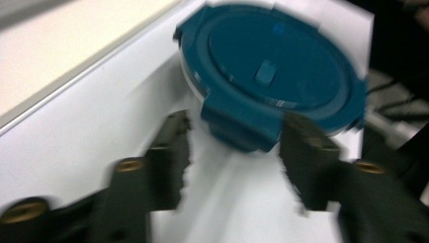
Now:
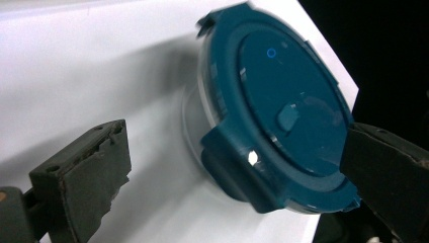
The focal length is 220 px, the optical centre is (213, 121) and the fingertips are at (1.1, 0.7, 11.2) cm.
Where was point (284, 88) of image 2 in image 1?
[258, 53]
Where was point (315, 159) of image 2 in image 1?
[306, 93]
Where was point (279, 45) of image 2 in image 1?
[244, 22]
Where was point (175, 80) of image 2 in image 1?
[181, 88]
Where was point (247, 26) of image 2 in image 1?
[212, 21]
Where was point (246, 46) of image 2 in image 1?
[213, 36]
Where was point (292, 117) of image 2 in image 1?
[271, 71]
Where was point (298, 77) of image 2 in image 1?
[271, 38]
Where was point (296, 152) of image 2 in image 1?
[283, 96]
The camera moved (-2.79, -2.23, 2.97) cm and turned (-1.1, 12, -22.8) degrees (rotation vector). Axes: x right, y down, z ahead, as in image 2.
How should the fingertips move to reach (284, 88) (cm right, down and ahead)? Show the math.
Match in image 1: (258, 53)
Lens distortion: small
Without the rotation = (258, 53) rotated by (1.1, -12, 22.8) degrees = (235, 64)
Parallax in x = 235 - 284 = -49 px
Pixels from centre = 235 - 213 = 22 px
Depth = (focal length * move right - pixels from centre * move ahead) / parallax = (220 * (-2.79) - 22 * 2.97) / (-49) = (-613.8 - 65.34) / (-49) = -679.14 / (-49) = 13.9 cm
Right of the camera = (x - centre x) * depth / focal length = (284 - 213) * 13.9 / 220 = 4.5 cm
Down from the camera = (y - centre y) * depth / focal length = (88 - 121) * 13.9 / 220 = -2.1 cm
Offset = (right, down, depth) - fingertips = (4.5, -2.1, 13.9) - (1.1, 0.7, 11.2) = (3.4, -2.8, 2.7) cm
Would closing now pinch that exact spot? no
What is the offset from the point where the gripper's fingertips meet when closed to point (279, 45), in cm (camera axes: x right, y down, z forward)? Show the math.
Match in image 1: (244, 22)
Lens distortion: small
Without the rotation = (244, 22) rotated by (1.1, -12, 22.8) degrees = (235, 30)
Parallax in x = 235 - 279 = -44 px
Pixels from centre = 235 - 213 = 22 px
Depth = (focal length * move right - pixels from centre * move ahead) / parallax = (220 * (-2.79) - 22 * 2.97) / (-44) = (-613.8 - 65.34) / (-44) = -679.14 / (-44) = 15.4 cm
Right of the camera = (x - centre x) * depth / focal length = (279 - 213) * 15.4 / 220 = 4.6 cm
Down from the camera = (y - centre y) * depth / focal length = (45 - 121) * 15.4 / 220 = -5.3 cm
Offset = (right, down, depth) - fingertips = (4.6, -5.3, 15.4) - (1.1, 0.7, 11.2) = (3.5, -6.0, 4.2) cm
Would closing now pinch that exact spot? no
